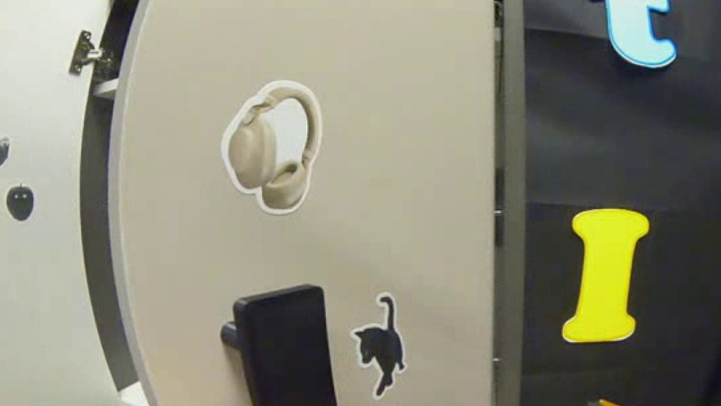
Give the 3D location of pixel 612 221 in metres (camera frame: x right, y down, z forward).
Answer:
(0.449, 0.036, 0.666)

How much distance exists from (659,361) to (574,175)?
1.594 ft

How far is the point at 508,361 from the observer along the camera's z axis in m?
0.297

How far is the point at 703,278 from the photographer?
2.090 feet

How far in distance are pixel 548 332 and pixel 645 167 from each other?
40.2cm

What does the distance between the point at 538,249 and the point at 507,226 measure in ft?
1.473

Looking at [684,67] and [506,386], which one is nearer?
[506,386]

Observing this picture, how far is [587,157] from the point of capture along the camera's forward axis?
0.677m

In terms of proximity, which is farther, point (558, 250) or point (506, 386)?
point (558, 250)

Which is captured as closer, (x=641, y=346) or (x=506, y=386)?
(x=506, y=386)

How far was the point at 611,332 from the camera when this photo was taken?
0.666 m

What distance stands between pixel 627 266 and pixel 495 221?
54.1cm

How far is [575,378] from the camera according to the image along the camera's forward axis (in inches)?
26.67

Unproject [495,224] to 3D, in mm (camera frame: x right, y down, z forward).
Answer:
(98, 18, 299)

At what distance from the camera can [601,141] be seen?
674mm

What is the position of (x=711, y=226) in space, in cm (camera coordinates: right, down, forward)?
(68.8, 4.8, 63.4)

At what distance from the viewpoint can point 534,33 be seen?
70.8cm

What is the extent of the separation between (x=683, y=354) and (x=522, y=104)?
0.786 metres

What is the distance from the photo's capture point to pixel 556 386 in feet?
2.241

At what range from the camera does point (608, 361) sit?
668 millimetres
